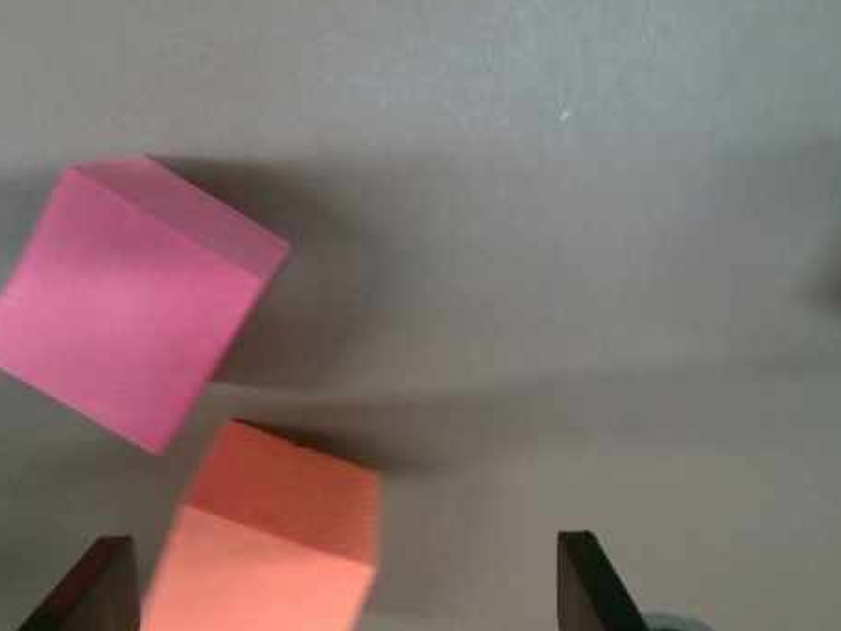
[request] Does moving the orange block at (264,593) leftward, as the camera sees it, eat into the gap between it and the red block at (128,299)?
(A) yes (B) no
[reply] A
[request] If x runs from the photo's left edge rightward, is the red block at (128,299)'s x minus the orange block at (264,593)'s x positive?
(A) no (B) yes
[reply] A
